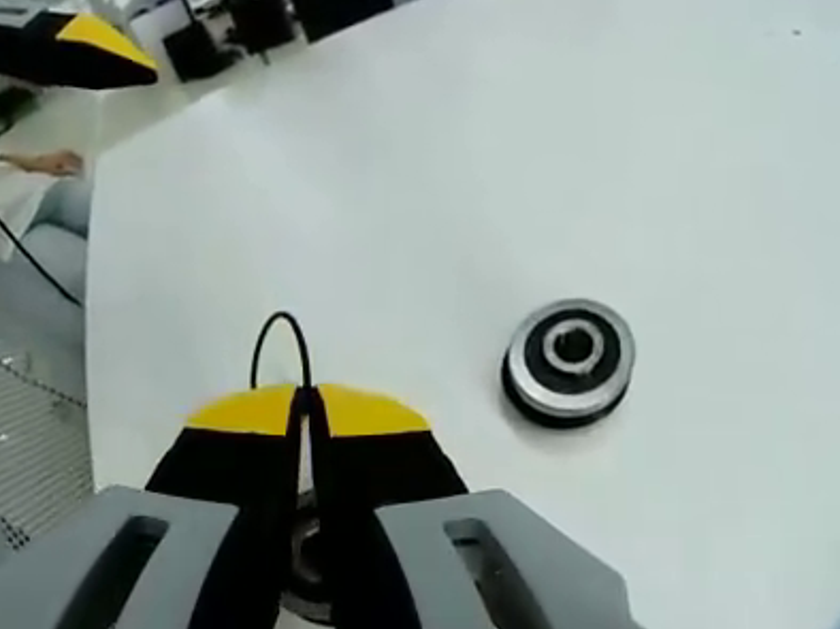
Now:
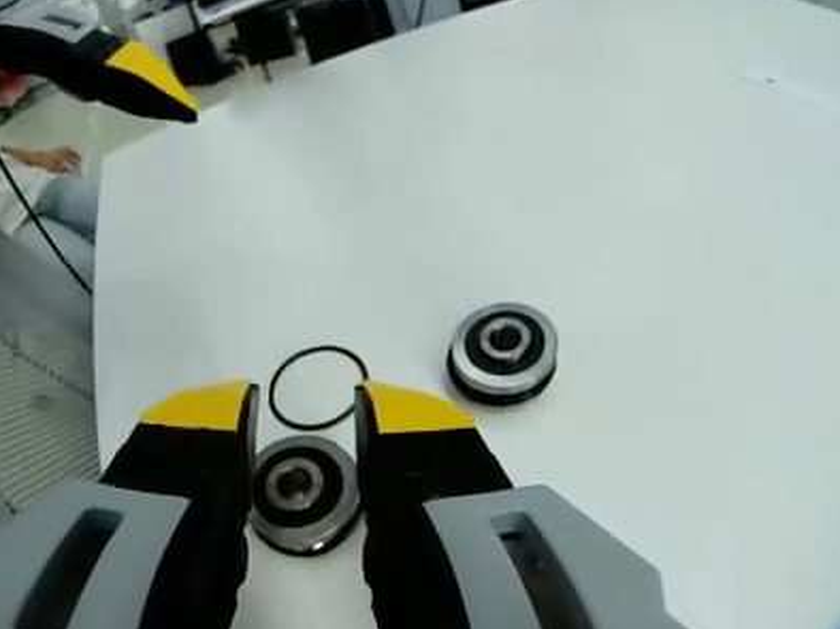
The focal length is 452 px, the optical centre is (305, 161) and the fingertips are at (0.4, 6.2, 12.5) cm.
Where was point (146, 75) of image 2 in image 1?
[97, 42]
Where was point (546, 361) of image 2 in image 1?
[622, 371]
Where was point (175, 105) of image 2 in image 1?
[133, 67]
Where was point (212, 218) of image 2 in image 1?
[212, 215]
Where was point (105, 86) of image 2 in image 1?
[58, 65]
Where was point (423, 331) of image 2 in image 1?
[468, 338]
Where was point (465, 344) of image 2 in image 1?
[525, 354]
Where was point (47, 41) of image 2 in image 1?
out of view
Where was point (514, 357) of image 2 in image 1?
[586, 369]
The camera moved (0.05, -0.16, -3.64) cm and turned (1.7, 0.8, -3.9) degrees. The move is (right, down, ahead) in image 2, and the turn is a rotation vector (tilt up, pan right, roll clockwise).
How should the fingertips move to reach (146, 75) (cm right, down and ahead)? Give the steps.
Same point in image 1: (97, 42)
Lens distortion: too large to triangulate
Depth by eye ~ 17.5 cm
Right of the camera ~ -6.6 cm
Down from the camera ~ -3.5 cm
Offset = (right, down, depth) - fingertips = (-6.6, -3.5, 17.5) - (0.4, 6.2, 12.5) = (-7.0, -9.7, 5.0) cm
Between the fingers? no
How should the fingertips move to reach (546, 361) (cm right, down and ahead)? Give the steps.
Same point in image 1: (622, 371)
Lens distortion: too large to triangulate
Depth by eye ~ 13.2 cm
Right of the camera ~ 8.5 cm
Down from the camera ~ 7.1 cm
Offset = (right, down, depth) - fingertips = (8.5, 7.1, 13.2) - (0.4, 6.2, 12.5) = (8.1, 0.9, 0.7) cm
Between the fingers? no
